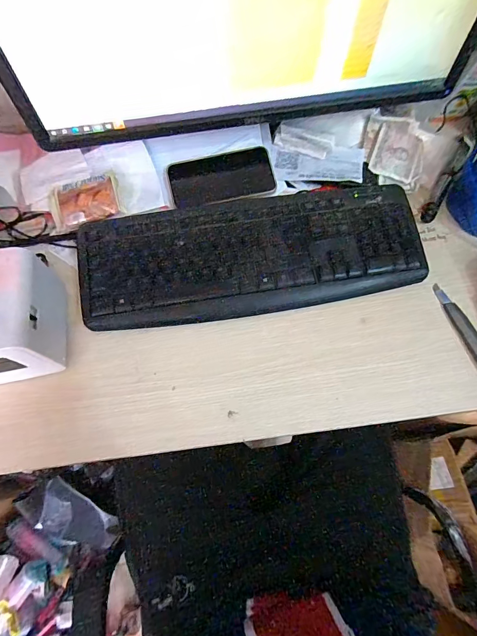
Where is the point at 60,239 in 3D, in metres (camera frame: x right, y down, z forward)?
(-0.252, -0.111, 0.500)

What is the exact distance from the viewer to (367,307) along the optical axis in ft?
1.573

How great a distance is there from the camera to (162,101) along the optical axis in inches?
16.78

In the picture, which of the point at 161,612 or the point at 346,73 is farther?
the point at 161,612

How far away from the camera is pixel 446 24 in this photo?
40.4 cm

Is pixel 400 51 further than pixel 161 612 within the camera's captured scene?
No

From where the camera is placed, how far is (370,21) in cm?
38.6

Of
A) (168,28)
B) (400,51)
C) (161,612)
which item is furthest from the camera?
(161,612)

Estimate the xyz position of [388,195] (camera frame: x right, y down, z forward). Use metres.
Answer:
(0.211, -0.172, 0.496)

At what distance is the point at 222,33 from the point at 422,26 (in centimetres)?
23.5

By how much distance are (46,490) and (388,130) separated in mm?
981

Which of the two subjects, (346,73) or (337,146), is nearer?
(346,73)

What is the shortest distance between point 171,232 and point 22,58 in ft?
0.748

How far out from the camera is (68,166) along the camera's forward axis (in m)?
0.501

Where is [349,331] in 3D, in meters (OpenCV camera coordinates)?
(0.147, 0.018, 0.469)

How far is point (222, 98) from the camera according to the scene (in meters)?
0.430

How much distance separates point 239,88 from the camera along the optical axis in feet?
1.389

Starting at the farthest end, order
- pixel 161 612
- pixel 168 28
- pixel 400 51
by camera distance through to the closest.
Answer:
1. pixel 161 612
2. pixel 400 51
3. pixel 168 28

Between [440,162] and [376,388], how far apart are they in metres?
0.351

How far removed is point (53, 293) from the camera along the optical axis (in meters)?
0.429

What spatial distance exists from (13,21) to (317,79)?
1.066 ft

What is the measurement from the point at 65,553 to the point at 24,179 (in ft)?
3.126

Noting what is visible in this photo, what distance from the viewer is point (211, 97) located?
0.429m
